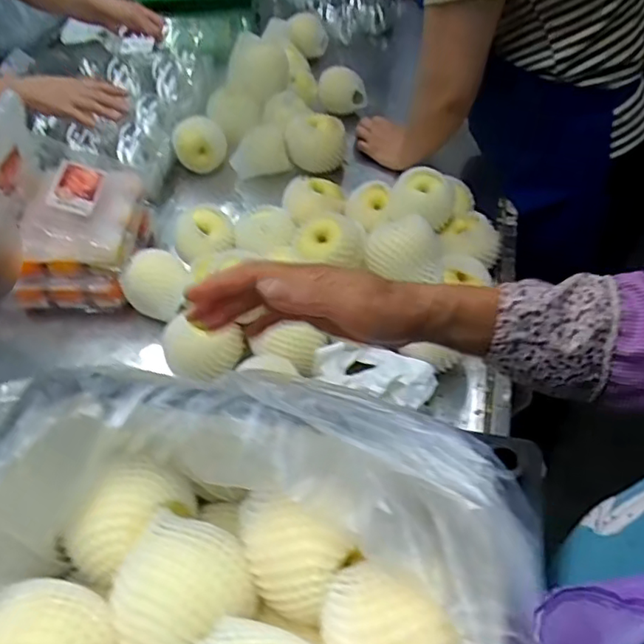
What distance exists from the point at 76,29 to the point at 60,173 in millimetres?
868

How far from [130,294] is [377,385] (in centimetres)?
36.8

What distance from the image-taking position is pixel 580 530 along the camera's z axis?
0.297 metres

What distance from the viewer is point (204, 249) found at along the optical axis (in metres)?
0.814

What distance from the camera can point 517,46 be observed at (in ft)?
2.561

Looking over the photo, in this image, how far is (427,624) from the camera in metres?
0.304

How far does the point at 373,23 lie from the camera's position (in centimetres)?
151.7

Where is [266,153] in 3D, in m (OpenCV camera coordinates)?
(-0.099, -0.299, 1.026)

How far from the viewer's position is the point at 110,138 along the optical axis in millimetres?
998

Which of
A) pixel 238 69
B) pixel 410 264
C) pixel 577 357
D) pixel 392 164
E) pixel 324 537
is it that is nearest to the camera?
pixel 324 537

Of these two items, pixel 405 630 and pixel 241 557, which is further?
pixel 241 557

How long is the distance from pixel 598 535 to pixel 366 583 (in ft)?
0.423

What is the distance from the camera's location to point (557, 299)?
403 millimetres

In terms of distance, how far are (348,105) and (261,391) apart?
96.2 cm

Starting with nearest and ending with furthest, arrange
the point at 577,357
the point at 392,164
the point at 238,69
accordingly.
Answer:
the point at 577,357, the point at 392,164, the point at 238,69

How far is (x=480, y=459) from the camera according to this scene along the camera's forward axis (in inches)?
12.68

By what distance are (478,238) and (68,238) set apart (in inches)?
21.89

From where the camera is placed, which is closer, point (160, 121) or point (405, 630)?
point (405, 630)

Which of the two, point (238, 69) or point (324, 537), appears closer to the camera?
point (324, 537)

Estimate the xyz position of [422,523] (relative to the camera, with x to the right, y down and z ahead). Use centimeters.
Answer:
(5.3, 10.6, 30.4)

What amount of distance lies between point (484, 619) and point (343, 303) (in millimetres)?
190

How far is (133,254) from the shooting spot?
32.30 inches

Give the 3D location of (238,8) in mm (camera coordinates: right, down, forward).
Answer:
(-202, -764, 1406)
